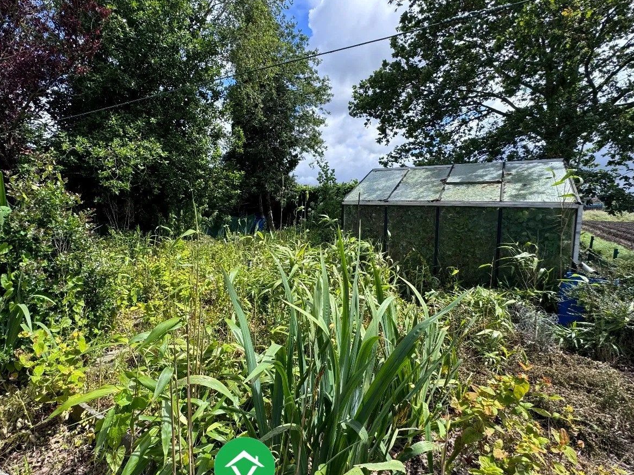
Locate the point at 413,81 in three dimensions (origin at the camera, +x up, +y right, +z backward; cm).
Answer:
(479, 287, -974)

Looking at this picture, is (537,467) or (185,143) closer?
(537,467)

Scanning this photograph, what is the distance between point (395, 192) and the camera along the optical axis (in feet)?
18.2

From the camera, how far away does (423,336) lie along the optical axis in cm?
164

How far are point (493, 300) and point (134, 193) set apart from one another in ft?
23.5

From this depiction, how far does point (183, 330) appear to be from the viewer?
5.70ft

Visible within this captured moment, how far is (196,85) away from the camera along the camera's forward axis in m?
6.83

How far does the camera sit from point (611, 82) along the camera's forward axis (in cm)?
802

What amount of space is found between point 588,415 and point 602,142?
8214 millimetres

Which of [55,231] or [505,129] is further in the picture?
[505,129]

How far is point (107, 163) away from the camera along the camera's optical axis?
212 inches

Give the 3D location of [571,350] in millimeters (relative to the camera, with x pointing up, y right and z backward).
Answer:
(-935, 2096, -2855)

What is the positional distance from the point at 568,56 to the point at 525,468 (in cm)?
887

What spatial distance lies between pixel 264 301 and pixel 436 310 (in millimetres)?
1496

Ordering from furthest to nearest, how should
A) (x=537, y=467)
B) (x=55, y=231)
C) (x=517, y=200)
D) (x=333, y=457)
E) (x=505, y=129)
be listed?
(x=505, y=129) → (x=517, y=200) → (x=55, y=231) → (x=537, y=467) → (x=333, y=457)

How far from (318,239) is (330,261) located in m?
2.73

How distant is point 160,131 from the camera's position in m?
6.67

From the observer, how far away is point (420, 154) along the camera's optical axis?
33.9 ft

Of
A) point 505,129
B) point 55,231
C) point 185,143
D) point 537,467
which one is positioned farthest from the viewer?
point 505,129

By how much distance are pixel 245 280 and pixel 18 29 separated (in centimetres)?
541

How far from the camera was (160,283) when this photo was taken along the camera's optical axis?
271 centimetres

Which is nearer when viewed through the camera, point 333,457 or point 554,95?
point 333,457

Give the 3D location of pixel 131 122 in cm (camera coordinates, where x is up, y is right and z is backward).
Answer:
(240, -387, -609)
